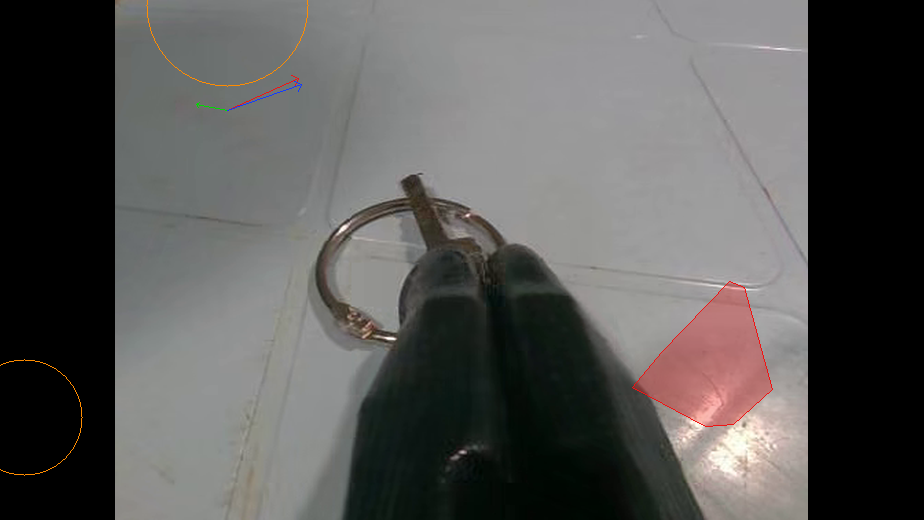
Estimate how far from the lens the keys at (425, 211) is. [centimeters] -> 13.0
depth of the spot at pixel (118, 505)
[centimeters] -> 8.8
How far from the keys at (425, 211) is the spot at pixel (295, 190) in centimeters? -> 3.4
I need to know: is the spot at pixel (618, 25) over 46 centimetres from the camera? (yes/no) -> no
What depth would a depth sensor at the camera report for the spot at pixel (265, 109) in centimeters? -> 16.2
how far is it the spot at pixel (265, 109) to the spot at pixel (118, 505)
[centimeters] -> 11.1
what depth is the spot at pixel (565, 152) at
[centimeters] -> 15.1
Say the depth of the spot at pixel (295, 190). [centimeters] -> 13.7
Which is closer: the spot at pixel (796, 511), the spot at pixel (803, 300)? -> spot at pixel (796, 511)
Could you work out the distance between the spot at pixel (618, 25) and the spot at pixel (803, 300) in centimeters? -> 12.7
